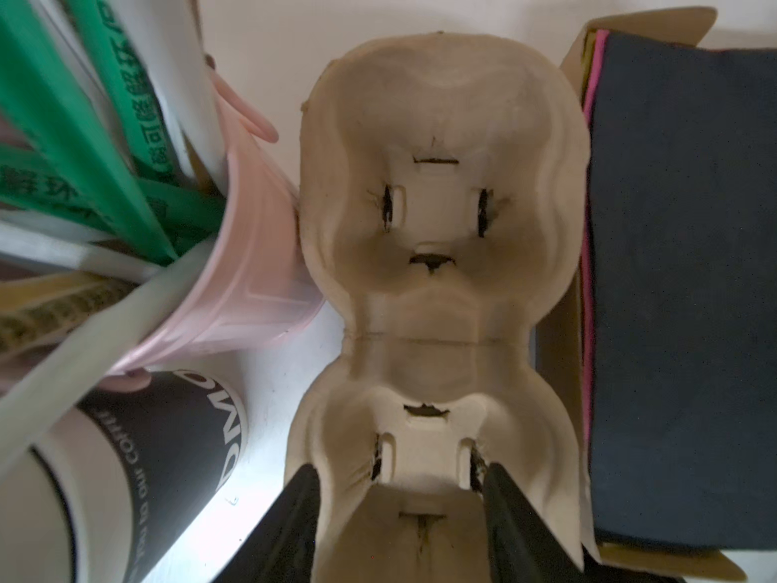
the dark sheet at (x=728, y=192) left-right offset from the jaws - 144mm to the right.
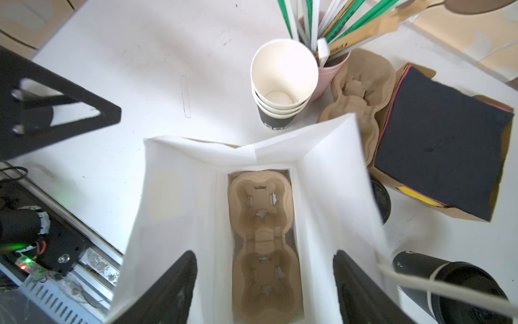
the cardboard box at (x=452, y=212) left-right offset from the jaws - 340mm to the right.
